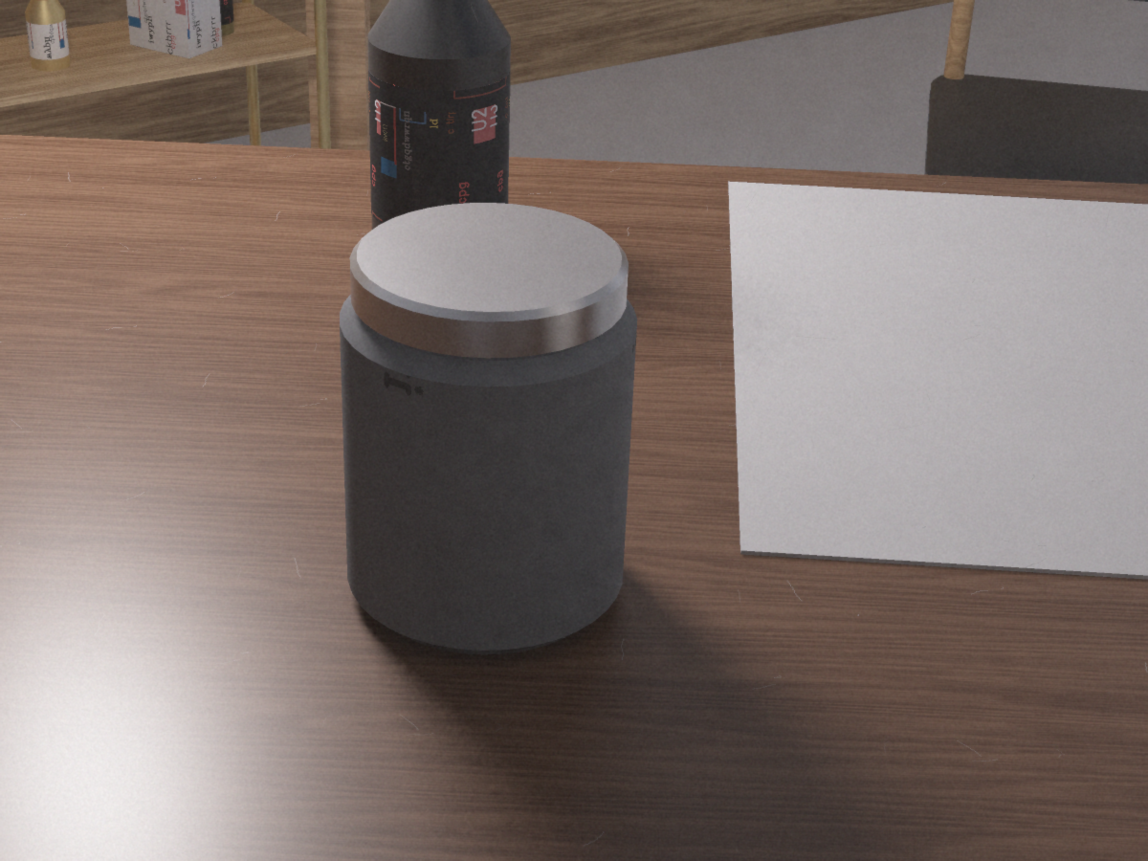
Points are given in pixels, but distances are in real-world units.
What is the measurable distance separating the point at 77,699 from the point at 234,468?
0.134 m

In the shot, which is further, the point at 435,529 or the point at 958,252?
the point at 958,252

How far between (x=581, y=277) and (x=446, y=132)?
0.264 meters

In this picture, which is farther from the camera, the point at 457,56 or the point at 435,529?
the point at 457,56

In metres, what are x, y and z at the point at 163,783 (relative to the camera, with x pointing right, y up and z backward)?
(-0.111, -0.096, -0.501)

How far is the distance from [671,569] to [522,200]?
31.2 cm

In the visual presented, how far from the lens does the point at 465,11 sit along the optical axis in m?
0.755

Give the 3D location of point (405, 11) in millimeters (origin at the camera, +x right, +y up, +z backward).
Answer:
(-69, 171, -755)

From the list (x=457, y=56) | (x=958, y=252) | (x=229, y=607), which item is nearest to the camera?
(x=229, y=607)

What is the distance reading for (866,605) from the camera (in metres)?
0.586

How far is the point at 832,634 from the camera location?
0.571m

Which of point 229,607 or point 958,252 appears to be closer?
point 229,607

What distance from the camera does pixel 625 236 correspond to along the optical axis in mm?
833

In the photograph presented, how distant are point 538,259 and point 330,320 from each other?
23.7 cm

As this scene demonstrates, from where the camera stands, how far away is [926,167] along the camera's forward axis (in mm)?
2276

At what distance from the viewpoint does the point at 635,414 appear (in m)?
0.689

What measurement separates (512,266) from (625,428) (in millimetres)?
59

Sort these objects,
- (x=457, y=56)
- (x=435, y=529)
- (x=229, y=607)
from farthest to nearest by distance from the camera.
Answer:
(x=457, y=56) > (x=229, y=607) > (x=435, y=529)

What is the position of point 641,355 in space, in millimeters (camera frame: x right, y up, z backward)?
(27, 30, -732)

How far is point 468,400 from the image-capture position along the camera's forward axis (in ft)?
1.663

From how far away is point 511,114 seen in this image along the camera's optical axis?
371.1 centimetres

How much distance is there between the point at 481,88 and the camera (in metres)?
0.763

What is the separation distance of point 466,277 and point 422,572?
0.088 m
